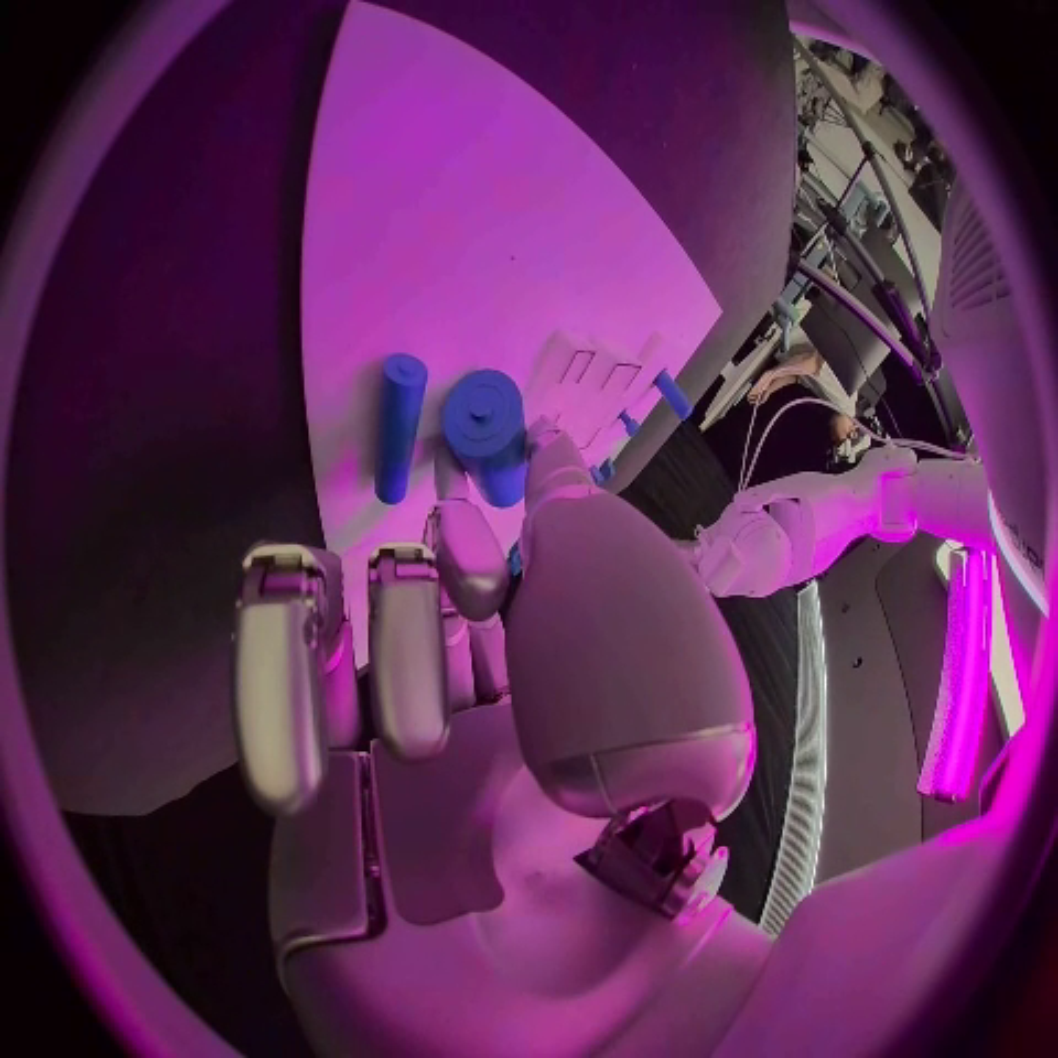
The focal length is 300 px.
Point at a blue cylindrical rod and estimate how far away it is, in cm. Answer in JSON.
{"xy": [400, 426], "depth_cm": 8.8}
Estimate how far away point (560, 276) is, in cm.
10.5
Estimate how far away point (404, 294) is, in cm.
7.2
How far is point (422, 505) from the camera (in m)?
0.161
